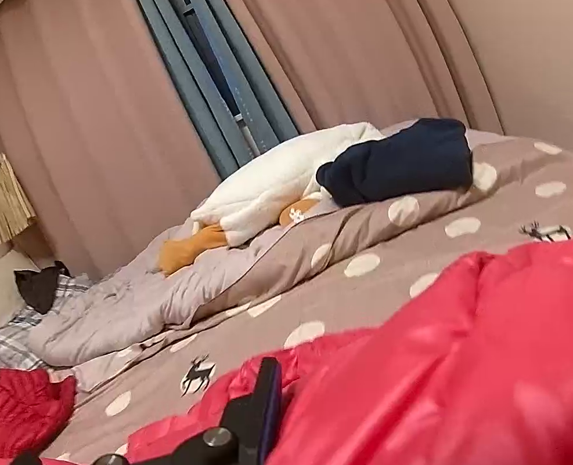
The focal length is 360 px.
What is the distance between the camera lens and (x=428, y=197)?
573 mm

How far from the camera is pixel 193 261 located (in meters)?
0.820

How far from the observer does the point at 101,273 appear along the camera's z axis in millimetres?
1448

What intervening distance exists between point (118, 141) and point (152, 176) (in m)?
0.213

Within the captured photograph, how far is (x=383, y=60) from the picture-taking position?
1.157 m

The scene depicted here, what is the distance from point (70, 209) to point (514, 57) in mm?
1810

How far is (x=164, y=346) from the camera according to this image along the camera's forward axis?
619mm

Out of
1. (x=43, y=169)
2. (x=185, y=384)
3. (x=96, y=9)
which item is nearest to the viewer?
(x=185, y=384)

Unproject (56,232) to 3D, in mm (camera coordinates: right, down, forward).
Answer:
(-1056, -34, 1389)

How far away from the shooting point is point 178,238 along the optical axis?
3.048 feet

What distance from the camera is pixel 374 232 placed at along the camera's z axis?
0.585 metres

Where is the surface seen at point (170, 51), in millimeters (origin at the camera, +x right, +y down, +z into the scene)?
(-439, -690, 1168)

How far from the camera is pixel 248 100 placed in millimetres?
1217

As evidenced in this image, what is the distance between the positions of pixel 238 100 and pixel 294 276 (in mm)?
869

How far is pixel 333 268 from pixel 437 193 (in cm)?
22.2

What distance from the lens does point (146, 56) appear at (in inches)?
46.62

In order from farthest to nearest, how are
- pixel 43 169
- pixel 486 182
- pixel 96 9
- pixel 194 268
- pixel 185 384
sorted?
pixel 43 169
pixel 96 9
pixel 194 268
pixel 486 182
pixel 185 384

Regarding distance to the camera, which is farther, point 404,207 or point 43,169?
point 43,169

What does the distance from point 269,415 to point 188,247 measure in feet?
2.568

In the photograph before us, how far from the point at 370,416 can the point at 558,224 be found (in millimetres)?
457

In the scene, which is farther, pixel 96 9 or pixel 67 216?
pixel 67 216

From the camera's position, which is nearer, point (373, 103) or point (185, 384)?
point (185, 384)

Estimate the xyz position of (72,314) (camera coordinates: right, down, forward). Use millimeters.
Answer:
(-647, 222, 909)
